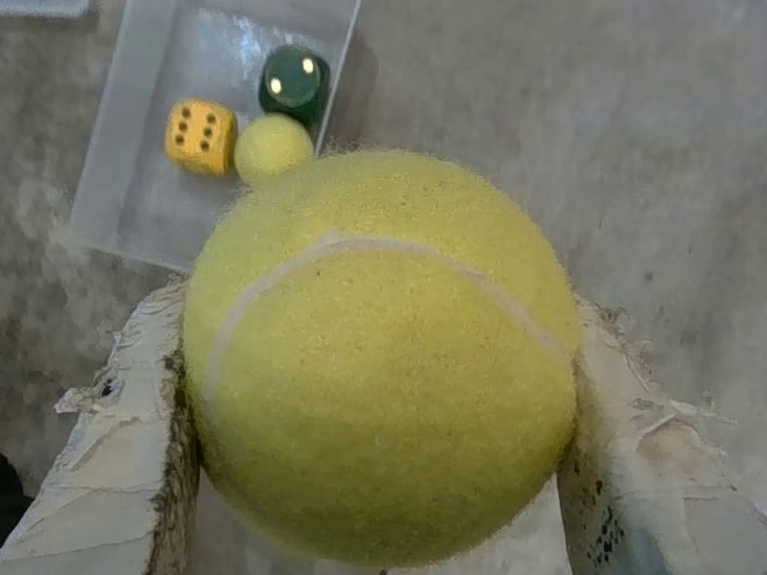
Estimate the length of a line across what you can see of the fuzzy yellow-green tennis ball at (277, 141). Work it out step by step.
Real span ≈ 6.2 cm
Opposite edges: (235, 162), (305, 128)
Span in the image = √((305 - 235)² + (162 - 128)²) = 78 px
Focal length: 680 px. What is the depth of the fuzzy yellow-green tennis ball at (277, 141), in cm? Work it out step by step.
Distance from the camera = focal length · real span / span in the image = 680 · 6.2 / 78 = 54.1 cm
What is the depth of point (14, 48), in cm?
61.5
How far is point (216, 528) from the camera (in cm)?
60.6
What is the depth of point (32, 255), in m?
0.62
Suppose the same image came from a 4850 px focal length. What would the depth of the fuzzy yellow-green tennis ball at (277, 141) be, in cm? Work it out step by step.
Distance from the camera = focal length · real span / span in the image = 4850 · 6.2 / 78 = 385.5 cm
